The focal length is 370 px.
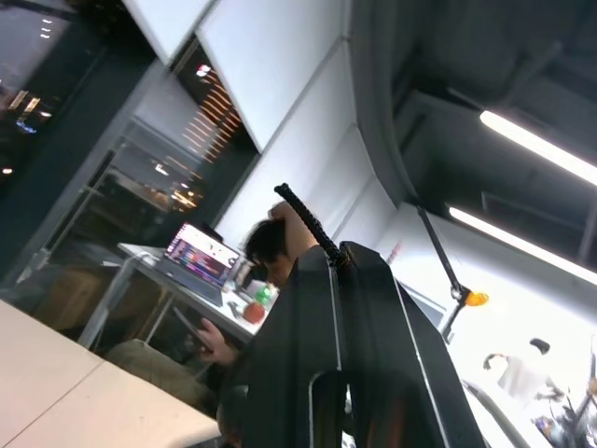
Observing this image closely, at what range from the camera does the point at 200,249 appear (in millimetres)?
1581

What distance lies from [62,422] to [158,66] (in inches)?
47.09

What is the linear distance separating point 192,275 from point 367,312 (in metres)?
1.531

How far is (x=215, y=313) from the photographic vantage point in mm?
1302

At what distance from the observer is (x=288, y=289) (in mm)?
76

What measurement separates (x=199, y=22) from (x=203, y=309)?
3.483 feet

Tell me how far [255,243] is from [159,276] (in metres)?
0.610

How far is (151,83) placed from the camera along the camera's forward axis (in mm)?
1306

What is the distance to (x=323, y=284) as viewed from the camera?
0.076 metres

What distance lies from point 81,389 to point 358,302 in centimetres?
55.5

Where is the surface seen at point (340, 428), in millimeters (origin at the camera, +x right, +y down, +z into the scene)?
(7, 33, 60)

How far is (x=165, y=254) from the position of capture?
1.522 m

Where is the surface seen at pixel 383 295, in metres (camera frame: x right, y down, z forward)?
(0.017, 0.014, 0.072)

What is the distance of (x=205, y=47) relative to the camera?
149.7 cm

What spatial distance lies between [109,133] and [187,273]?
60.7 centimetres

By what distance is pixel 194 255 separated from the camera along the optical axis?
5.129 ft

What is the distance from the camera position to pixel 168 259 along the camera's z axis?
152.0 centimetres

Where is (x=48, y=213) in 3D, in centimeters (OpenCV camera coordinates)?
(-83.7, -4.2, 122.4)
